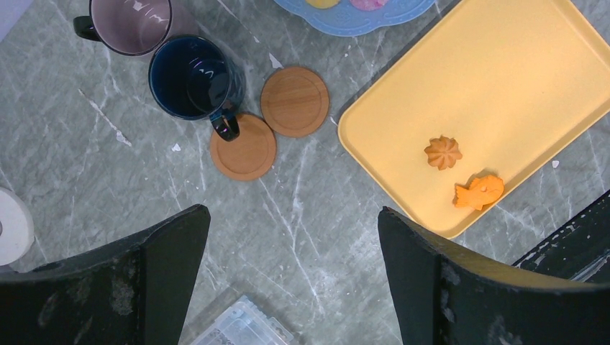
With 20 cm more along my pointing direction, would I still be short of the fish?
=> No
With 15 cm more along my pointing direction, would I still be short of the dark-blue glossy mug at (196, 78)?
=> Yes
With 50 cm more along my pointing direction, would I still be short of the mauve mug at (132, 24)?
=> No
